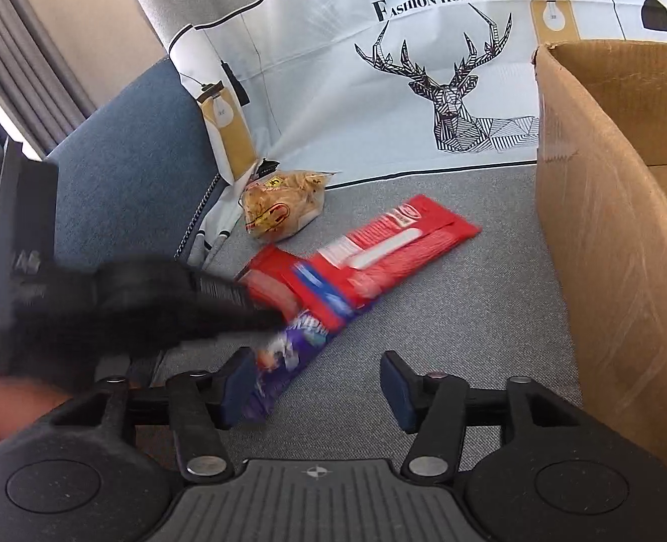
viewer distance to the red-and-blue packet near x=322, y=291: 250mm.
depth reading for the purple packet near x=280, y=359: 227mm.
estimated depth of the blue cushion near x=131, y=158: 288mm.
the long red packet near x=403, y=241 depth from viewpoint: 269mm.
the open cardboard box near x=624, y=233 z distance from camera: 110mm.
the point at x=385, y=184 distance from viewpoint: 337mm.
